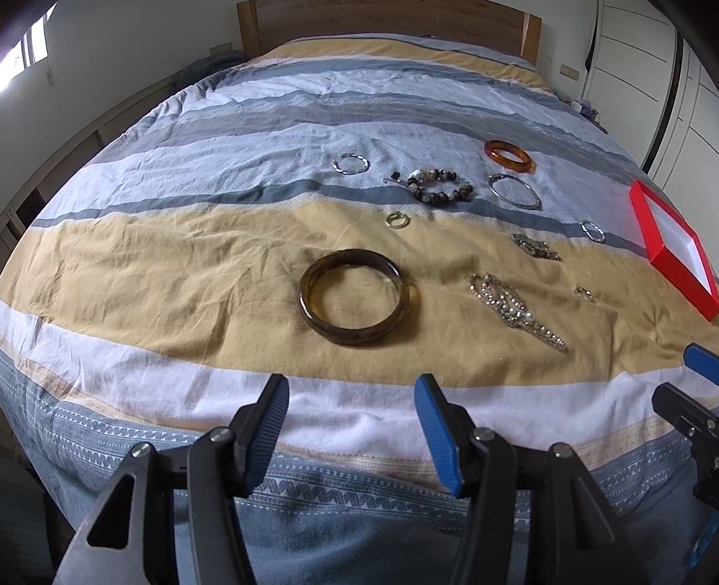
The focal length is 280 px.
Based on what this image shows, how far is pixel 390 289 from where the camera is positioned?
19.7cm

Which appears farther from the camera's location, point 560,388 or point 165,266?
point 165,266

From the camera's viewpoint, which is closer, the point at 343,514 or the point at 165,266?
the point at 343,514

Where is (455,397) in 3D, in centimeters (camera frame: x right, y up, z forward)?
(5.7, -6.1, 15.2)

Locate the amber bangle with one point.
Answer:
[510,155]

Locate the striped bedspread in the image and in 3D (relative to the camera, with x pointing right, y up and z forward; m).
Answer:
(172,253), at (-0.176, 0.039, 0.225)

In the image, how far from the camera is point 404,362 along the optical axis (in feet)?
0.538

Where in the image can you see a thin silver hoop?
(350, 163)

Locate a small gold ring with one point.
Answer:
(397, 220)

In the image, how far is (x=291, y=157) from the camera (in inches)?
12.39

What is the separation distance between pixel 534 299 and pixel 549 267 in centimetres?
5.8

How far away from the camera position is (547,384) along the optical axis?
0.504 ft

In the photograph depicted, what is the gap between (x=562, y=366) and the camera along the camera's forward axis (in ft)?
0.523

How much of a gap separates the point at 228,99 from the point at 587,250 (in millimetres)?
834

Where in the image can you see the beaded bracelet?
(442, 186)

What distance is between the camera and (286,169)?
0.972 ft

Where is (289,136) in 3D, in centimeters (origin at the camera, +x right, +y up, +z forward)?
(-9.9, 22.7, 35.8)

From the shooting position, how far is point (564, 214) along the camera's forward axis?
0.270 meters

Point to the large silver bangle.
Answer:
(514, 191)

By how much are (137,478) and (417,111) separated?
0.563 meters

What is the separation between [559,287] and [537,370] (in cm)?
9.6

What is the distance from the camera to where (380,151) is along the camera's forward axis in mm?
316

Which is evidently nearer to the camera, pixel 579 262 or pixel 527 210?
pixel 579 262
